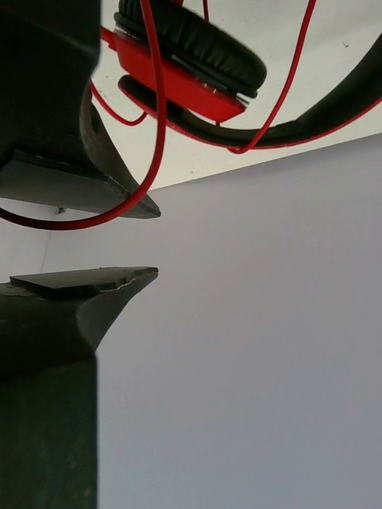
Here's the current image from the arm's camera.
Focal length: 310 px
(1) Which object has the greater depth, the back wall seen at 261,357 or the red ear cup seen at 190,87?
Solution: the back wall
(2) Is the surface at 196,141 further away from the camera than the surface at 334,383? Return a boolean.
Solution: true
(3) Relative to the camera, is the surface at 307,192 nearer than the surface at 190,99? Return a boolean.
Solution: false
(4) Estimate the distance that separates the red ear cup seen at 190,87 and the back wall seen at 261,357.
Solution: 38.6 cm
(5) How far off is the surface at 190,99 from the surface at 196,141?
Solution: 37.6 cm
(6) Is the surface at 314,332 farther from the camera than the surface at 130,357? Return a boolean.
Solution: false
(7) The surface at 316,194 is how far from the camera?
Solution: 50.4 cm
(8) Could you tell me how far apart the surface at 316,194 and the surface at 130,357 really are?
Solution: 41.2 cm
